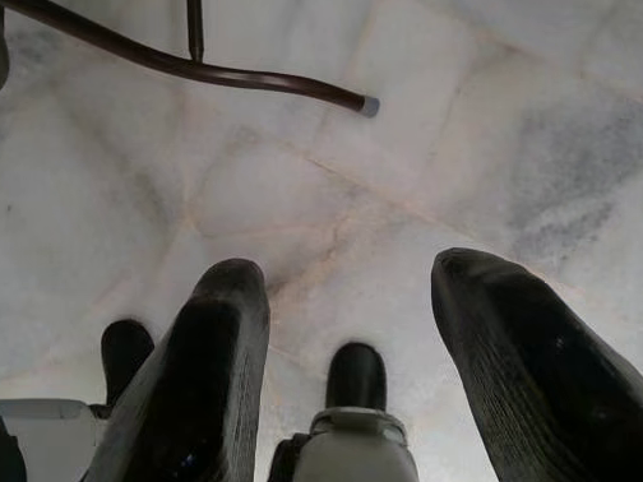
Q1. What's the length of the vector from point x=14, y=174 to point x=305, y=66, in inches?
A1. 17.9 inches

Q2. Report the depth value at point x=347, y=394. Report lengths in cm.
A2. 61.4 centimeters

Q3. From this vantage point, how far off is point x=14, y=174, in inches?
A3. 28.9 inches

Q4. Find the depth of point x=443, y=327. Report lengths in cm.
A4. 11.5 centimeters

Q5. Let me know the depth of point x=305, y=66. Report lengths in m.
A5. 0.708 meters

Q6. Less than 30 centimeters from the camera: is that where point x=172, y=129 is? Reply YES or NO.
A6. NO

